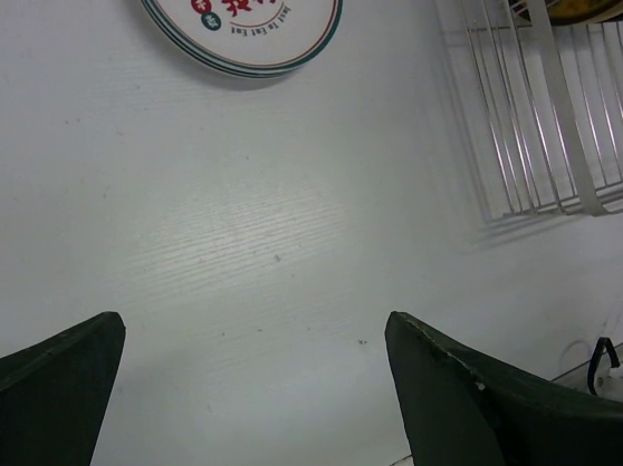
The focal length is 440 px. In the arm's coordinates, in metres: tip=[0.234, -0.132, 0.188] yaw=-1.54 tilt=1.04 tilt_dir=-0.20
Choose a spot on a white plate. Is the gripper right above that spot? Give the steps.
White plate: at (251, 36)
Spot straight below the gripper: (168, 322)
Offset right in the picture ≈ 0.057 m
Offset up in the picture ≈ 0.226 m
Picture right, in the arm's axes = (cos(yaw), sin(yaw)) = (cos(-1.54), sin(-1.54)) = (0.031, -1.000)
Picture up, in the arm's axes = (-sin(yaw), cos(yaw)) = (1.000, 0.031)
Move = offset right · picture right + offset up · picture up = 0.057 · (0.031, -1.000) + 0.226 · (1.000, 0.031) = (0.228, -0.050) m
New position = tip + move = (0.234, -0.132) + (0.228, -0.050) = (0.462, -0.182) m
Length of the move = √(0.228² + (-0.050)²) = 0.233 m
Lined up (within 0.02 m)? 0.233 ≥ 0.02, so no
